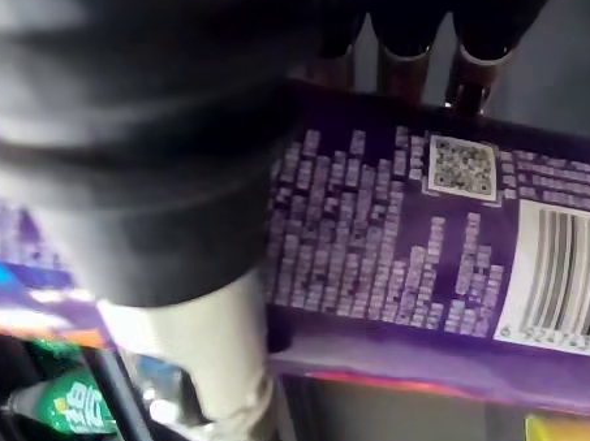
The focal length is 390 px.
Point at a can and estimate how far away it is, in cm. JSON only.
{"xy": [470, 258], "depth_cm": 8.5}
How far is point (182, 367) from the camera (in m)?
0.069
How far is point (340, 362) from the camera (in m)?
0.089
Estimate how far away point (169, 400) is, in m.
0.071
